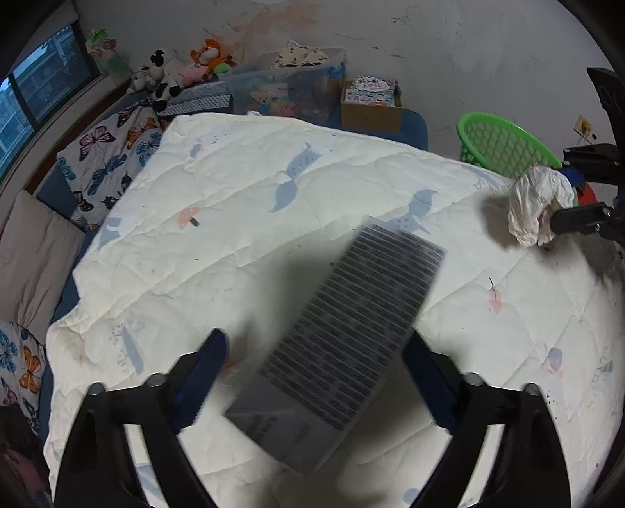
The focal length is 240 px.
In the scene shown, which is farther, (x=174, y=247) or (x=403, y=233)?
(x=174, y=247)

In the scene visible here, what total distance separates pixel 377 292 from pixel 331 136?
0.213m

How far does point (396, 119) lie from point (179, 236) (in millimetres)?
783

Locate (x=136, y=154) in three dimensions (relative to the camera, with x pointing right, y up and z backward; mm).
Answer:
(-819, 519, -814)

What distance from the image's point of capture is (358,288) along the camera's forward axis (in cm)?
9.0

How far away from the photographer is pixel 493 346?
12.3 cm

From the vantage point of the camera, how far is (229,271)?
0.576 feet

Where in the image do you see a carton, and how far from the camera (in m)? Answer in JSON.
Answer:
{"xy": [344, 344], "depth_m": 0.081}

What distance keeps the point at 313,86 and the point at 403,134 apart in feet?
1.179

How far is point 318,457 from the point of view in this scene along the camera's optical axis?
0.206ft

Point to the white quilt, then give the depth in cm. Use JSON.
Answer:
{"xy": [234, 219], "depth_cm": 19.9}

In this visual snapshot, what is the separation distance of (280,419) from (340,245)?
0.419 feet

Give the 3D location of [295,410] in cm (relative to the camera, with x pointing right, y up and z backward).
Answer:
(-0.5, -5.0, -7.2)

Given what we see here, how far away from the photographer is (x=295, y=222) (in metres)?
0.189

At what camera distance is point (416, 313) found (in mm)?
82

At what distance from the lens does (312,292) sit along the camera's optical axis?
160mm

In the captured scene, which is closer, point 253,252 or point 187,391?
point 187,391

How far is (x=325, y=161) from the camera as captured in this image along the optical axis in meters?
0.219

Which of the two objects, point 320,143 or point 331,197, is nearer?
point 331,197
